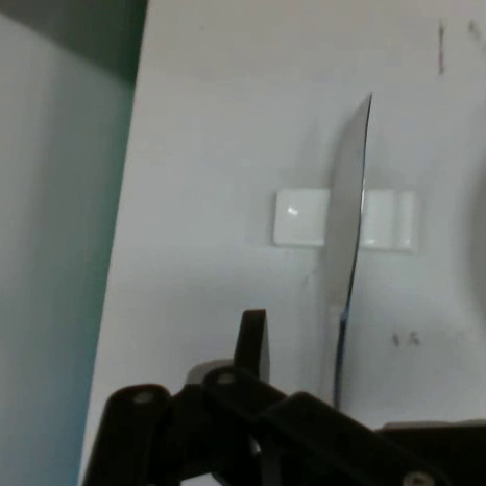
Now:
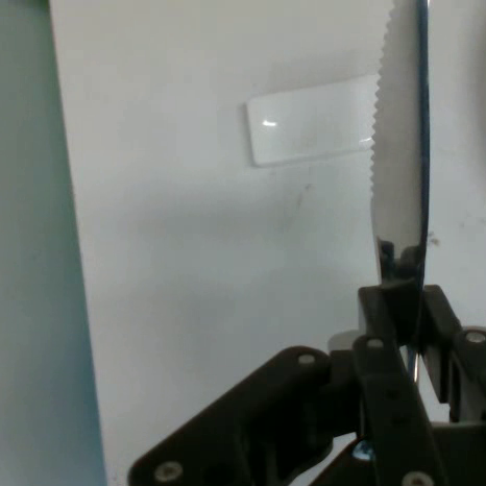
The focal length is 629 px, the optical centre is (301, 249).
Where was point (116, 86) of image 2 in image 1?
[172, 157]
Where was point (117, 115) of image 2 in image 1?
[167, 181]
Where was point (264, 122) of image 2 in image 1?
[288, 210]
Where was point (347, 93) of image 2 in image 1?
[362, 200]
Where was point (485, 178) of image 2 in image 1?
[468, 295]
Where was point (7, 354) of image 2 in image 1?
[13, 374]
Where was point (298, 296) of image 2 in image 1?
[286, 368]
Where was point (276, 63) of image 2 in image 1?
[309, 164]
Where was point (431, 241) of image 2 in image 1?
[412, 340]
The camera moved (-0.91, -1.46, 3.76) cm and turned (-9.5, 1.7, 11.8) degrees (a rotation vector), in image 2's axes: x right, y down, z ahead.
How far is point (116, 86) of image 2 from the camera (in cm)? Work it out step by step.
Match in image 1: (172, 157)
Lens distortion: small
Without the rotation = (172, 157) rotated by (9.5, -1.7, -11.8) degrees = (120, 79)
Shift in y = 79 - 86 = -7 px, too small to triangulate
Depth ~ 31.7 cm
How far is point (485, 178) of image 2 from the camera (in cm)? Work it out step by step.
Match in image 1: (468, 295)
Lens distortion: small
Without the rotation = (468, 295) rotated by (9.5, -1.7, -11.8) degrees = (444, 158)
Shift in x = 444 - 485 = -41 px
Pixels from centre = 444 - 301 = 143 px
Depth = (focal length * move right - pixels from centre * move ahead) / shift = (629 * (-0.91) - 143 * 3.76) / (-41) = (-572.39 - 537.68) / (-41) = -1110.07 / (-41) = 27.1 cm
